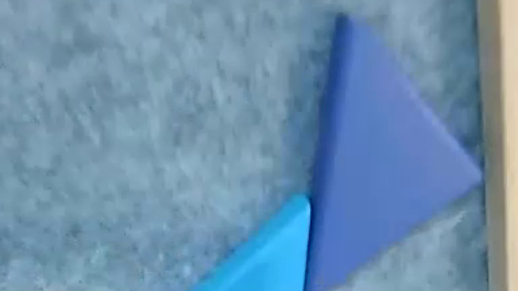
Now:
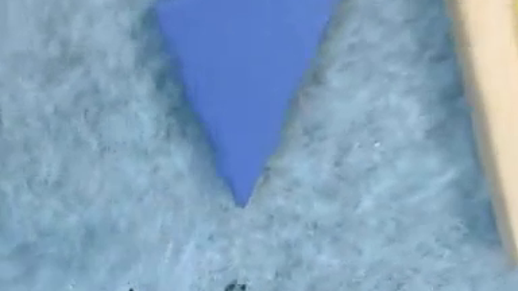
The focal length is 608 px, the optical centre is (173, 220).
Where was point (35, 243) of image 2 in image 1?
[12, 232]
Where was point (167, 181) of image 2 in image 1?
[170, 186]
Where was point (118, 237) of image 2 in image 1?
[103, 240]
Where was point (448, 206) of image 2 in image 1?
[445, 251]
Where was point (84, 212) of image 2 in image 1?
[72, 206]
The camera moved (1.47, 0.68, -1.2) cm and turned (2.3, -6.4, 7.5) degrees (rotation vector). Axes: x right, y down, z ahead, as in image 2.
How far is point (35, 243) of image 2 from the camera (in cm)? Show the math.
Same point in image 1: (12, 232)
Lens distortion: small
Corrected for the turn = (12, 232) rotated by (-2.3, 6.4, -7.5) degrees = (87, 272)
Shift in x = 87 - 35 = 52 px
Pixels from centre = 87 - 173 = -86 px
Depth = (focal length * move right - pixels from centre * move ahead) / shift = (608 * 1.47 - (-86) * (-1.2)) / 52 = (893.76 - 103.2) / 52 = 790.56 / 52 = 15.2 cm
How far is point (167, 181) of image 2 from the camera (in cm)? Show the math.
Same point in image 1: (170, 186)
Lens distortion: small
Corrected for the turn = (170, 186) rotated by (-2.3, 6.4, -7.5) degrees = (235, 207)
Shift in x = 235 - 167 = 68 px
Pixels from centre = 235 - 173 = 62 px
Depth = (focal length * move right - pixels from centre * move ahead) / shift = (608 * 1.47 - 62 * (-1.2)) / 68 = (893.76 - (-74.4)) / 68 = 968.16 / 68 = 14.2 cm
